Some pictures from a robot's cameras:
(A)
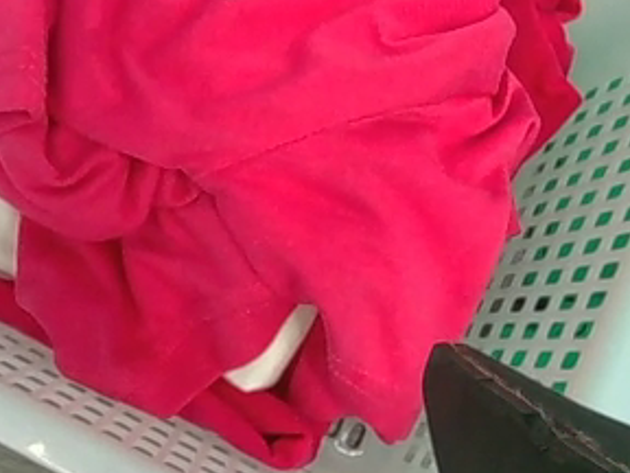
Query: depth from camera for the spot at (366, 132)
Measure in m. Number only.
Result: 0.261
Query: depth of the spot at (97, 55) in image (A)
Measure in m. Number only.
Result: 0.260
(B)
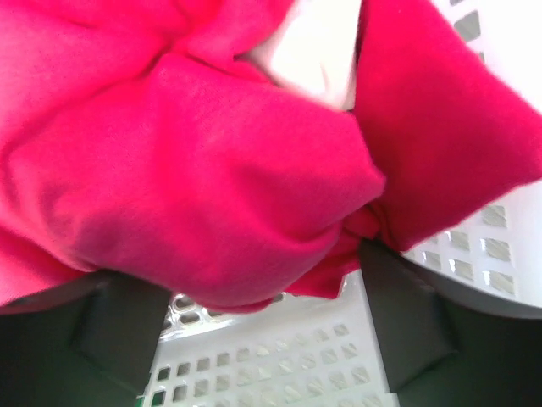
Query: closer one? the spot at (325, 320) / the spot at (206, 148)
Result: spot at (206, 148)
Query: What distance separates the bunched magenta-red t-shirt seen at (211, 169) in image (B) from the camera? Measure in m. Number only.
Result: 0.085
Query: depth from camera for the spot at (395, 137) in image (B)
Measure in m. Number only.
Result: 0.101
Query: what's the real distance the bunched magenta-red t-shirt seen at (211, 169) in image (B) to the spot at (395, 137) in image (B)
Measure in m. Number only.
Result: 0.056
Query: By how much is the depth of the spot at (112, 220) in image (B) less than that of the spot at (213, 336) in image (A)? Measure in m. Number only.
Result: 0.195
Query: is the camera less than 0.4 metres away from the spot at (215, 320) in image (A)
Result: yes
